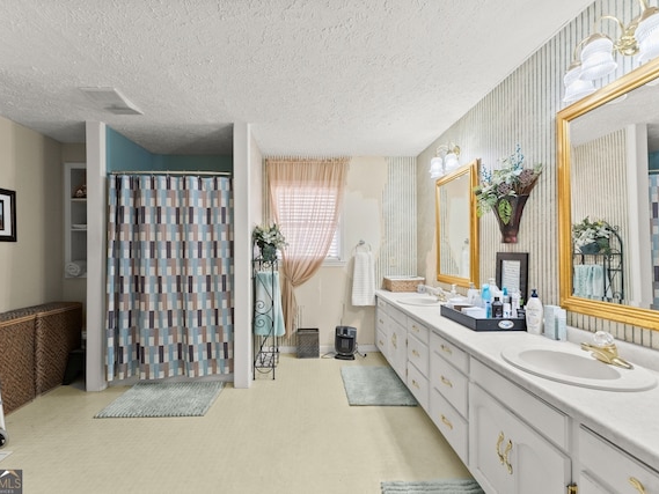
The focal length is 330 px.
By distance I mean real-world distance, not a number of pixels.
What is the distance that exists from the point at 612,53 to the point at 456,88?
1071mm

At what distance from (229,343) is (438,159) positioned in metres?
2.78

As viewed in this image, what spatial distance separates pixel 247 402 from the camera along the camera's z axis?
2.93 metres

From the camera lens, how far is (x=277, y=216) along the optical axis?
424 centimetres

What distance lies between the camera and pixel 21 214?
313cm

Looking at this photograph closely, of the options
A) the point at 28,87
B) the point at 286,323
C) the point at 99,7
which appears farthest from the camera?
the point at 286,323

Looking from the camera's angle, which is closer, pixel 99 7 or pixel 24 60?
pixel 99 7

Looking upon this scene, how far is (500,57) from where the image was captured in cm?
216

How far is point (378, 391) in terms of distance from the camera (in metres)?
3.11

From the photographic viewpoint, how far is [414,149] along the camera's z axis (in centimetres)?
411

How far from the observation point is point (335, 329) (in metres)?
4.28

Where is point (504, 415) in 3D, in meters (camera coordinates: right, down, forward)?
(0.78, 0.76, 1.51)

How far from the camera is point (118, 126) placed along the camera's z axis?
3.22 metres

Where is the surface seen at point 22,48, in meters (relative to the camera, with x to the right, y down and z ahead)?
(-1.86, -1.20, 1.96)

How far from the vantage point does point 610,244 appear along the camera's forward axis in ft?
5.38

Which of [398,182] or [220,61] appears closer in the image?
[220,61]

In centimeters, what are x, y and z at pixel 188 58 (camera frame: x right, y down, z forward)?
(-91, -121, 211)

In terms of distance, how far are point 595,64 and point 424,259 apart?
2766mm

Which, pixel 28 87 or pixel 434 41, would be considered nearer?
pixel 434 41

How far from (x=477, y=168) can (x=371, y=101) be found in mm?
1078

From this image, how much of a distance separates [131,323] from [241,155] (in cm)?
195

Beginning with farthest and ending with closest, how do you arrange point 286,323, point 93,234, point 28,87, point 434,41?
point 286,323 > point 93,234 > point 28,87 > point 434,41

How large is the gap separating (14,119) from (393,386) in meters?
4.36
